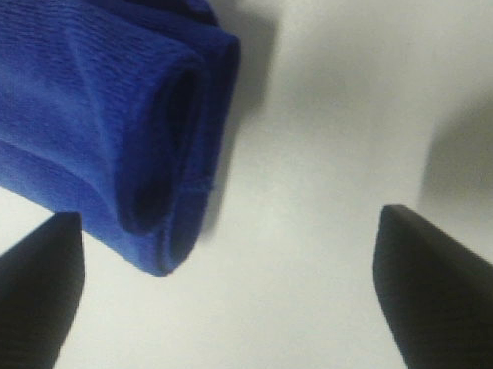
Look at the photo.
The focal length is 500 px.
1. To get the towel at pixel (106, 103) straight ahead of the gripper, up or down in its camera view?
up
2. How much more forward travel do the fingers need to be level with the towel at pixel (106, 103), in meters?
approximately 0.012 m
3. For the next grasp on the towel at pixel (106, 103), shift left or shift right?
left
